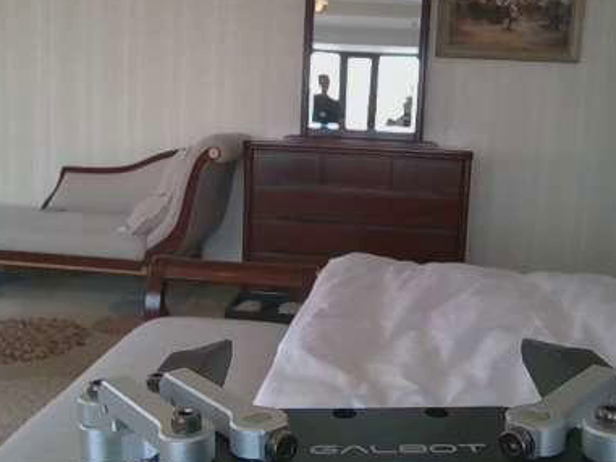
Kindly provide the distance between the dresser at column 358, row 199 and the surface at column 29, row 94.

2.1m

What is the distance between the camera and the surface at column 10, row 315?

3.0m

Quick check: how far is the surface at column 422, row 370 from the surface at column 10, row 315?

2.5m

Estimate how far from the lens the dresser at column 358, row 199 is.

3.2m

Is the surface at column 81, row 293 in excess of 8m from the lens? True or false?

false

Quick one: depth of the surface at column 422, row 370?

1.0m

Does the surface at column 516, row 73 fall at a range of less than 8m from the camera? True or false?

true

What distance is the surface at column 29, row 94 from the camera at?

3.8m

